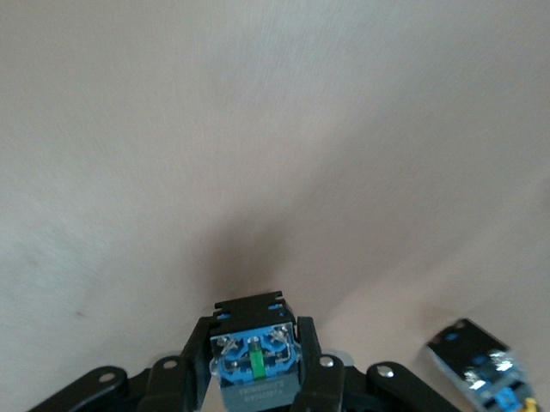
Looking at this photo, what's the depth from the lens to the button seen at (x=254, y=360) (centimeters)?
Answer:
13.0cm
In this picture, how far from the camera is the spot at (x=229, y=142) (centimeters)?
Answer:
16.0cm
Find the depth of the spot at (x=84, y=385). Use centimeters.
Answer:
10.3cm
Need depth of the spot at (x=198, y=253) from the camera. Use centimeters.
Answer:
16.7cm
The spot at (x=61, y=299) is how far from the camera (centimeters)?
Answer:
16.1cm
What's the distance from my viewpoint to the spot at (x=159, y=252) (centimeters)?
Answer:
16.4cm
